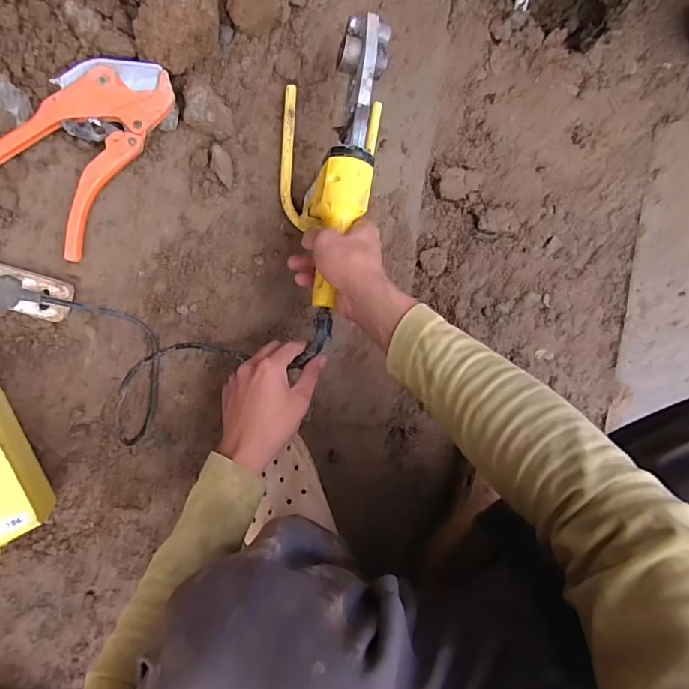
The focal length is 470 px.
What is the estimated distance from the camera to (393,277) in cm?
60.9

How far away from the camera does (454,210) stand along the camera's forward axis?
2.058 ft

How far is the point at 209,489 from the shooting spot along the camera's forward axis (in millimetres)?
405

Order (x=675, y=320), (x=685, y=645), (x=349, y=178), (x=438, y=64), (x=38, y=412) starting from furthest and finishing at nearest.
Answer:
1. (x=675, y=320)
2. (x=438, y=64)
3. (x=38, y=412)
4. (x=349, y=178)
5. (x=685, y=645)

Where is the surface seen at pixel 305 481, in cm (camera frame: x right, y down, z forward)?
(-4.8, 15.9, 56.2)

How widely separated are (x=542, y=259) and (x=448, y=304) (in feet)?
0.476

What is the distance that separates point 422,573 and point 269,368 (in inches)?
14.90

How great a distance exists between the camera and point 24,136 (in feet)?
1.457

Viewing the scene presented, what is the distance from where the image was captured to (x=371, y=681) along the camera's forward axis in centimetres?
20.5

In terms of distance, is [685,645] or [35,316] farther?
[35,316]

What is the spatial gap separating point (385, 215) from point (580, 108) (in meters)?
0.314

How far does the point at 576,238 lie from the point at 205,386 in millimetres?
533

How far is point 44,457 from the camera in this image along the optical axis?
0.531m

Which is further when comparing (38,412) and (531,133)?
(531,133)

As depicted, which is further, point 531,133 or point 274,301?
point 531,133

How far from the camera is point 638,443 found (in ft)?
1.284

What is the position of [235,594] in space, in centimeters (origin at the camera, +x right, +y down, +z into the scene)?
(-5.2, 11.5, 22.3)

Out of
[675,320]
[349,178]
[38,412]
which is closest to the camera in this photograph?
[349,178]

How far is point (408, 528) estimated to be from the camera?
2.116 ft

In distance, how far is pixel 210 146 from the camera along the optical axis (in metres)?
0.533

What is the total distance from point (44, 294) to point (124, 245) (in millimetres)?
98

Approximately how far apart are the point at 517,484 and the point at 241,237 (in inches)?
15.86

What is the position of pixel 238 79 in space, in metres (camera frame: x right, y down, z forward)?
(-0.129, -0.322, 0.544)
